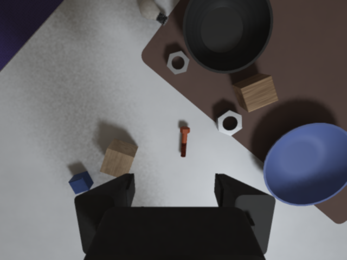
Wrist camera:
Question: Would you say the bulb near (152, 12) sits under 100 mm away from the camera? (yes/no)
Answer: No.

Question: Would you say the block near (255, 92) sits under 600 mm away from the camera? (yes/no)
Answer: Yes.

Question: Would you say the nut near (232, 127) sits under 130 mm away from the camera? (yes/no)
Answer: No.

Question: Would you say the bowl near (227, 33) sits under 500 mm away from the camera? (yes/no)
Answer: Yes.

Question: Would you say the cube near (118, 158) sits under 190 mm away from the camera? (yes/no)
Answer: No.

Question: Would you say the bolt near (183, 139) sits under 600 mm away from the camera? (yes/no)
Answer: Yes.

